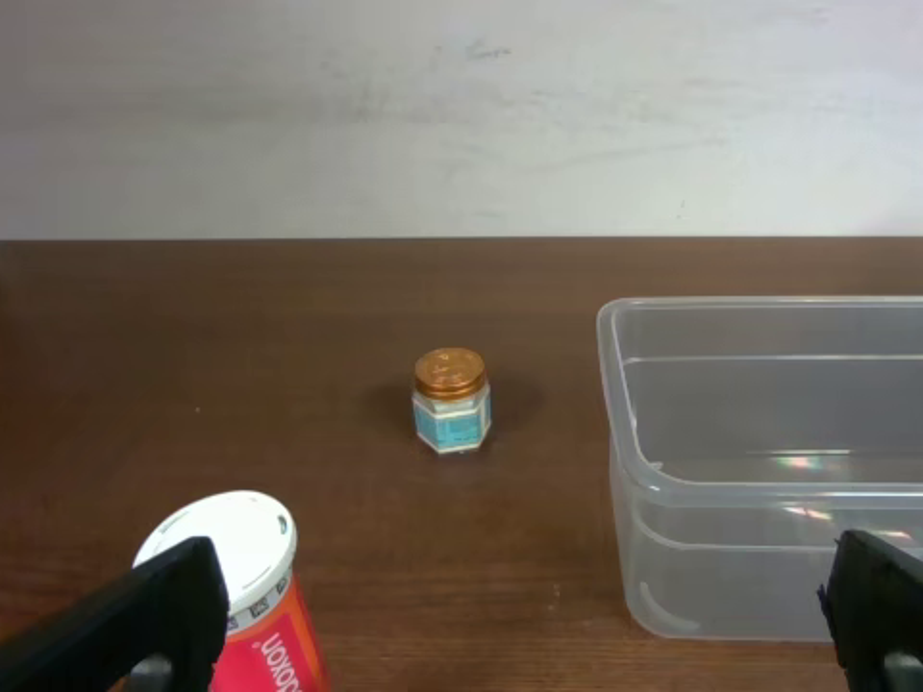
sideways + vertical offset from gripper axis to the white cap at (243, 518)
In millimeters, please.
75 mm left; 39 mm down
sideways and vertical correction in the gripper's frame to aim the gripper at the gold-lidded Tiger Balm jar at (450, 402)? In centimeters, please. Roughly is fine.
4 cm left; 10 cm down
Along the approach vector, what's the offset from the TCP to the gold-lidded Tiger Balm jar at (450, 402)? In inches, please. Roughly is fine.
9 in
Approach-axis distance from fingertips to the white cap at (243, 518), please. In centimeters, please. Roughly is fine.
6 cm
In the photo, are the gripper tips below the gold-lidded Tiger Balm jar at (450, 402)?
yes
